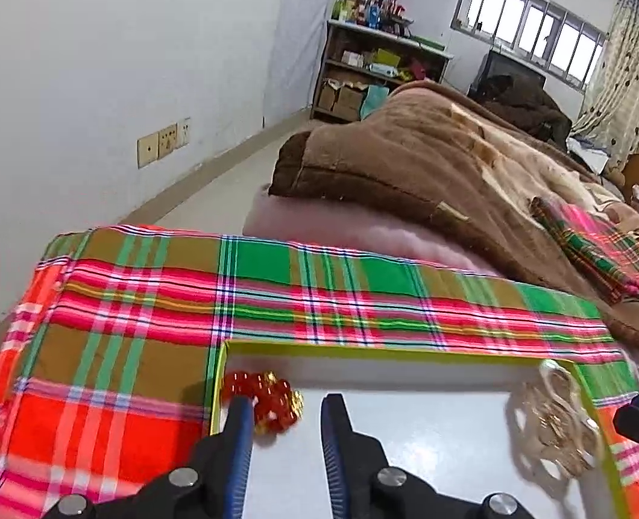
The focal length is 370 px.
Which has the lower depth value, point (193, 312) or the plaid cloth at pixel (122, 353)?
the plaid cloth at pixel (122, 353)

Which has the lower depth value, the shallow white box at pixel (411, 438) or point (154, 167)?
the shallow white box at pixel (411, 438)

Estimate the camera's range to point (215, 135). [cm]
about 130.2 centimeters

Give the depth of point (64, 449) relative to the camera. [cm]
about 14.1 centimeters

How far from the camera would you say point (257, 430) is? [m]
about 0.182 meters

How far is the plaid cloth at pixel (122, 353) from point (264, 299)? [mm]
about 108 millimeters

